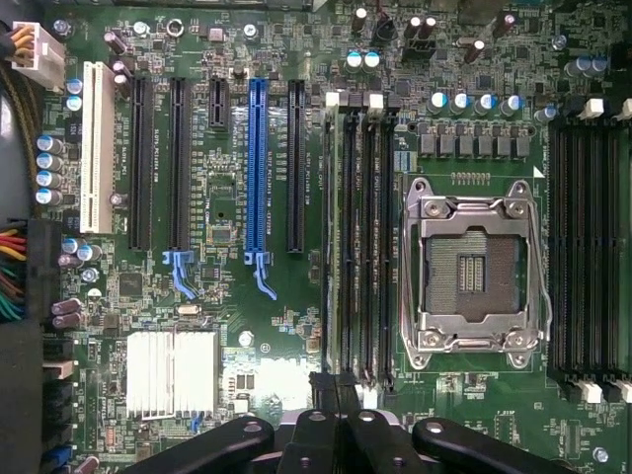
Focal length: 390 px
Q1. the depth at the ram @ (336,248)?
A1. 8.3 inches

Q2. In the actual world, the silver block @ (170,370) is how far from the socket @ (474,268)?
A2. 6.7 inches

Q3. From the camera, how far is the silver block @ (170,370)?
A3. 7.8 inches

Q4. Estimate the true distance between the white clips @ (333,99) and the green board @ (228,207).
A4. 3.1 inches

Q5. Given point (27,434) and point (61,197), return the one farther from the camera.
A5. point (61,197)

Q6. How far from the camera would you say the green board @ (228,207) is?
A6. 8.3 inches

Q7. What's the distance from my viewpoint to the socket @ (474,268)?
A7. 8.3 inches

